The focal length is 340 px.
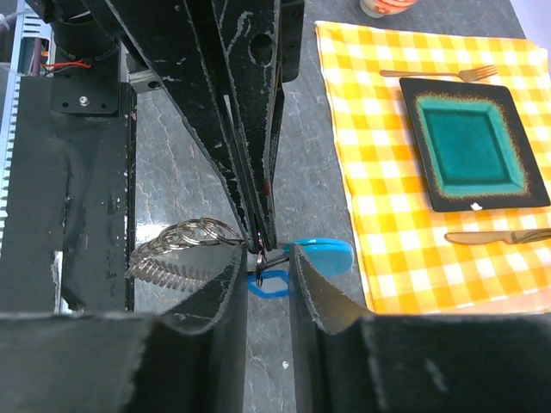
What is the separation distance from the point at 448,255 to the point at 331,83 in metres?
0.28

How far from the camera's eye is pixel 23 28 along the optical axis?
406 millimetres

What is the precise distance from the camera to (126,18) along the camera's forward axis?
0.292 ft

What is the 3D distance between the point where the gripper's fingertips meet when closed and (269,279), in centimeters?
1.6

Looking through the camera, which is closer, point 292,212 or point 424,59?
point 292,212

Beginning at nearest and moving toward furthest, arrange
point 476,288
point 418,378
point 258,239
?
point 418,378 → point 258,239 → point 476,288

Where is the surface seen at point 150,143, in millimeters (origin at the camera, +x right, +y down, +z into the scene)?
(-146, -76, 396)

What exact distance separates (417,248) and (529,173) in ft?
0.77

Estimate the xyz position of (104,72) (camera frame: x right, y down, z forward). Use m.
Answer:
(-0.203, -0.161, 0.400)

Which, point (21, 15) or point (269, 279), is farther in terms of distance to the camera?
point (21, 15)

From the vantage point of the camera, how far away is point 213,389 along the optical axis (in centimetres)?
6.4

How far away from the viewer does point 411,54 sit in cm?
54.3

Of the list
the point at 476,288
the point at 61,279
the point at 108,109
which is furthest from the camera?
the point at 476,288

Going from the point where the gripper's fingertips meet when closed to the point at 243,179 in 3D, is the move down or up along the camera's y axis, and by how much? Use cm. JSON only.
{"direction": "up", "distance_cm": 3.1}

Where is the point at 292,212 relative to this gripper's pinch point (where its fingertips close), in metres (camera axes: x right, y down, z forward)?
(0.024, -0.014, 0.260)

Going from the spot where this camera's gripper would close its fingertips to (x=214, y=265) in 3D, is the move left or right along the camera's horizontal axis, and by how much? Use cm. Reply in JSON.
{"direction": "left", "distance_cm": 2.6}

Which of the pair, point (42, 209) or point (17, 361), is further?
point (42, 209)

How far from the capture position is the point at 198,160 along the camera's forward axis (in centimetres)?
40.2

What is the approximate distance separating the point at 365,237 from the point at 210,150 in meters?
0.33

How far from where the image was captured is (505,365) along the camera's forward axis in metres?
0.03

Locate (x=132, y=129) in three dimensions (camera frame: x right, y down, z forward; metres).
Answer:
(-0.167, -0.092, 0.396)

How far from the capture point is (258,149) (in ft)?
0.39

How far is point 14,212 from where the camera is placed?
335 millimetres

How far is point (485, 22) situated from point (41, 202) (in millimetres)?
778

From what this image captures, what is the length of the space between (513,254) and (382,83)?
1.006 ft

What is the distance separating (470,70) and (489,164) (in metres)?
0.18

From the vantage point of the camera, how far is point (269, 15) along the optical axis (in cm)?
9.4
